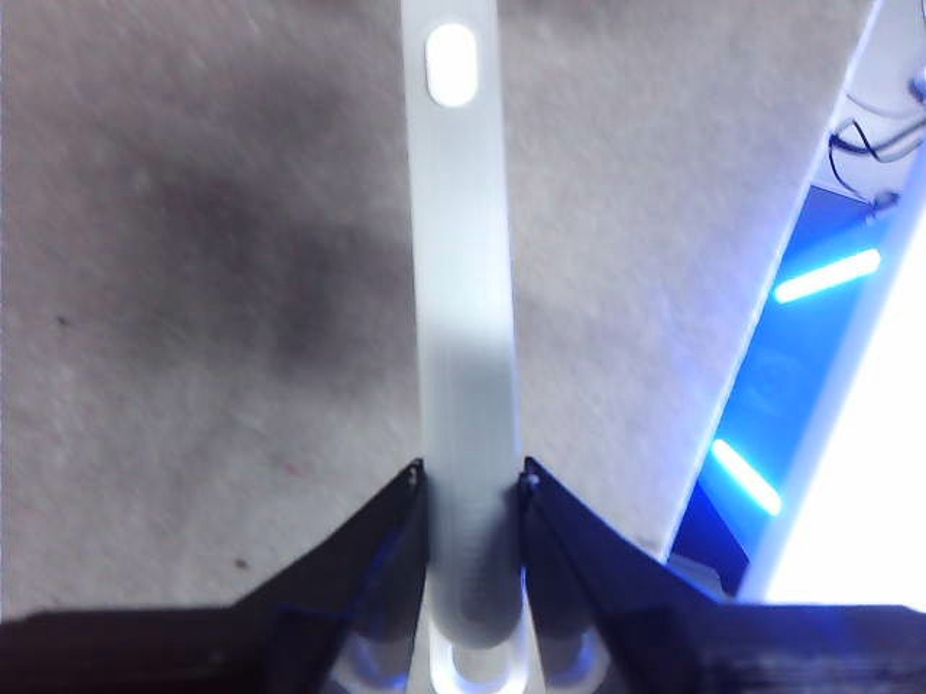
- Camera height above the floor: 0.250 meters
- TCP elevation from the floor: 0.118 meters
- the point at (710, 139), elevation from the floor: 0.000 meters
